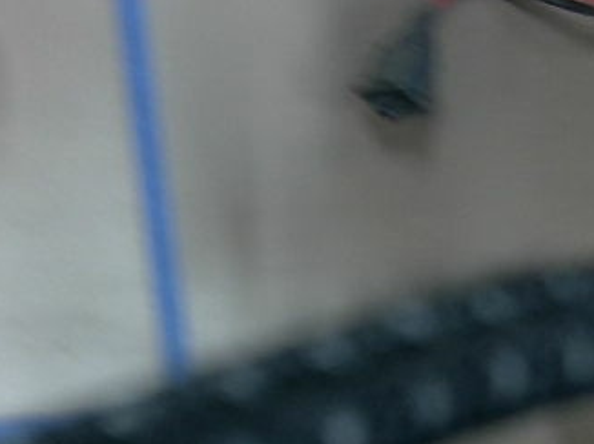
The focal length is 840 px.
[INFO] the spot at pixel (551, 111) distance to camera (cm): 31
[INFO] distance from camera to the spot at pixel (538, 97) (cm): 31
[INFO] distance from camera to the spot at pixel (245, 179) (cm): 30
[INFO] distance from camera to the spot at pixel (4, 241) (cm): 30
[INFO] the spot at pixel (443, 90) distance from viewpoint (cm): 30
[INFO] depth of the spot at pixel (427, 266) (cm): 31
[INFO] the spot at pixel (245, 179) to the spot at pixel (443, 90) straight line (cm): 8
